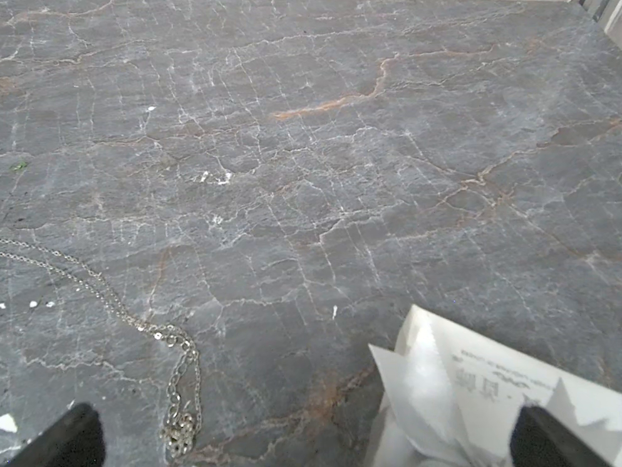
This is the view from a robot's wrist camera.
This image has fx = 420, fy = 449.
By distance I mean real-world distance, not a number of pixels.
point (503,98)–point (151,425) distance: 285 millimetres
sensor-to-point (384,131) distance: 269 millimetres
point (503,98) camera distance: 295 millimetres
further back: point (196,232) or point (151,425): Point (196,232)
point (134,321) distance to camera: 192 millimetres
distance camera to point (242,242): 218 millimetres
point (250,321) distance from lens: 195 millimetres
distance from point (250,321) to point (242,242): 40 millimetres
